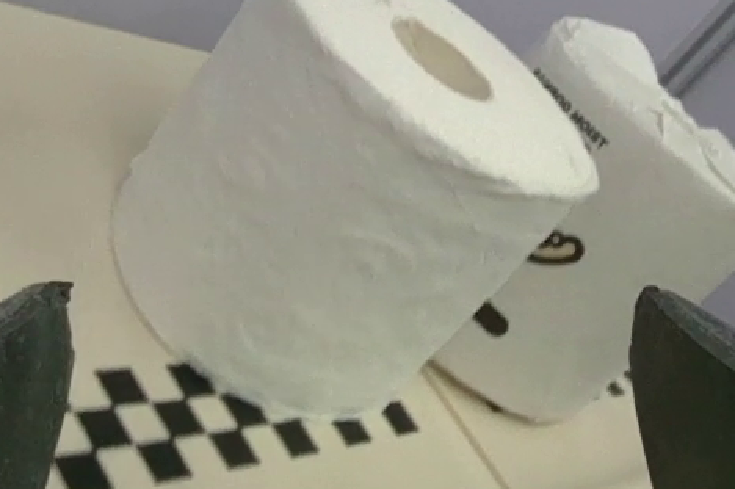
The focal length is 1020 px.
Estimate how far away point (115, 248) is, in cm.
29.9
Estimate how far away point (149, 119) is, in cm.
37.5
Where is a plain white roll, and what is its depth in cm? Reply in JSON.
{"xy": [358, 176], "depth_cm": 25.8}
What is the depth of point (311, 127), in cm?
25.4
